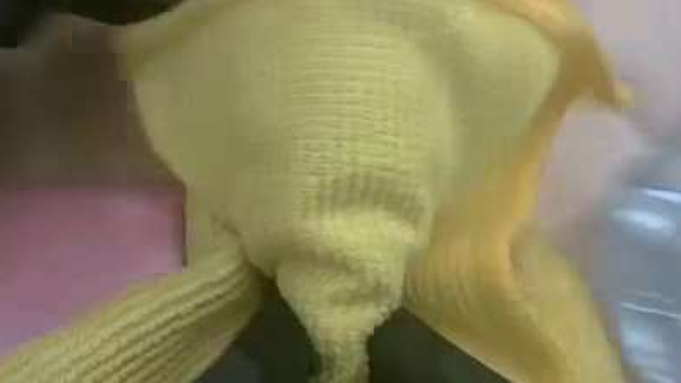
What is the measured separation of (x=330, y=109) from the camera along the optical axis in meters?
0.09

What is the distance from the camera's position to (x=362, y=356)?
79mm

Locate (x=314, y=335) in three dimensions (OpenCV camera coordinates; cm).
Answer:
(-0.4, 2.1, 8.0)

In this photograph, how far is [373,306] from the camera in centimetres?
8.6

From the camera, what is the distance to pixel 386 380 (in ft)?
0.23

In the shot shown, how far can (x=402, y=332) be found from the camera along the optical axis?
8.0cm

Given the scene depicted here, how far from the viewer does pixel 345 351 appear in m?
0.08

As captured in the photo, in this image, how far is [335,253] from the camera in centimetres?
8.6

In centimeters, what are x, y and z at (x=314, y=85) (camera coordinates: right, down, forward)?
(-0.5, -1.8, 9.5)

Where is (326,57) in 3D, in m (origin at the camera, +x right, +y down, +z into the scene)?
(-0.003, -0.023, 0.096)

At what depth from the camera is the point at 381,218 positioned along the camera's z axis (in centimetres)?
9.4

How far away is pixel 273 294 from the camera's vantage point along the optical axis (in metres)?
0.10
